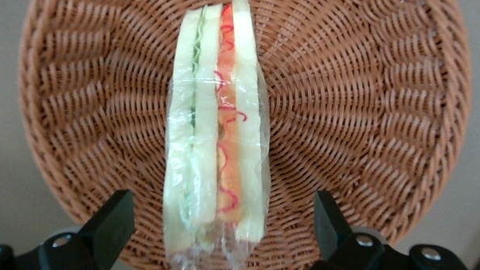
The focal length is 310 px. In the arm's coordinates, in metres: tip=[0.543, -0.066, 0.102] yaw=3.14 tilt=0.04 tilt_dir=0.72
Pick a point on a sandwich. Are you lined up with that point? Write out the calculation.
Sandwich: pixel (216, 132)
Spot straight below the gripper: (226, 195)
Offset right in the picture ≈ -0.004 m
Offset up in the picture ≈ 0.036 m
Picture right, in the arm's axes = (cos(yaw), sin(yaw)) = (cos(3.14), sin(3.14)) = (-1.000, 0.002)
Picture up, in the arm's axes = (-sin(yaw), cos(yaw)) = (-0.002, -1.000)
Move = offset right × picture right + offset up × picture up = -0.004 × (-1.000, 0.002) + 0.036 × (-0.002, -1.000) = (0.004, -0.036) m
Target = tip + move = (0.543, -0.066) + (0.004, -0.036) = (0.547, -0.102) m
Distance to move = √(0.004² + (-0.036)²) = 0.036 m
Lined up (within 0.02 m)? 0.036 ≥ 0.02, so no
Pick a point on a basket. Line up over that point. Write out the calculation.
Basket: pixel (374, 101)
Spot straight below the gripper: (226, 195)
Offset right in the picture ≈ 0.108 m
Offset up in the picture ≈ 0.032 m
Picture right, in the arm's axes = (cos(yaw), sin(yaw)) = (cos(3.14), sin(3.14)) = (-1.000, 0.002)
Picture up, in the arm's axes = (-sin(yaw), cos(yaw)) = (-0.002, -1.000)
Move = offset right × picture right + offset up × picture up = 0.108 × (-1.000, 0.002) + 0.032 × (-0.002, -1.000) = (-0.108, -0.032) m
Target = tip + move = (0.543, -0.066) + (-0.108, -0.032) = (0.435, -0.098) m
Distance to move = √((-0.108)² + (-0.032)²) = 0.113 m
Lined up to begin with (within 0.02 m)? 0.113 ≥ 0.02, so no
